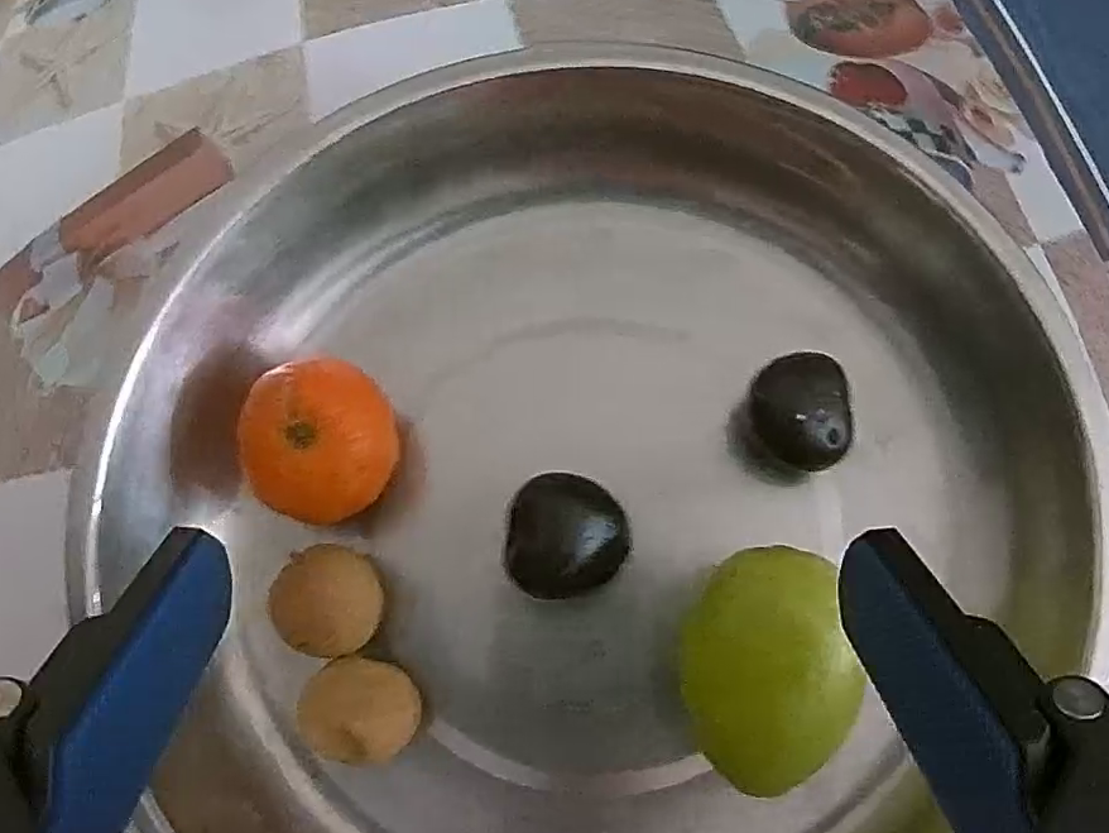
nearer the camera? the metal bowl at 565,253 or the dark fruit at 565,526 dark fruit
Jaw opening for the dark fruit at 565,526 (meters)? Just the number. 0.025
